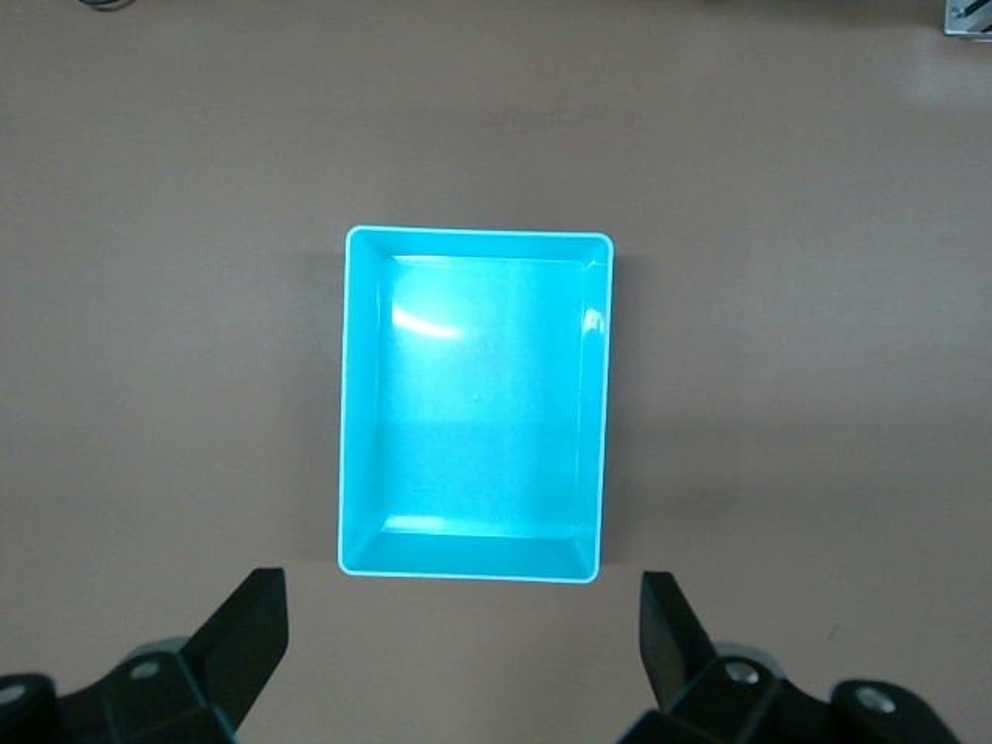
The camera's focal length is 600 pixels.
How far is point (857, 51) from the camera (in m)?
0.632
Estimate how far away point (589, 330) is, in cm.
61.5
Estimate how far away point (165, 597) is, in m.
0.655
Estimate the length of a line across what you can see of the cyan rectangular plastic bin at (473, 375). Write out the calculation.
True size: about 32.6 cm
Opposite edges: (468, 577), (479, 232)
Size in the image = sqrt((479 - 468)^2 + (577 - 232)^2) = 345 px
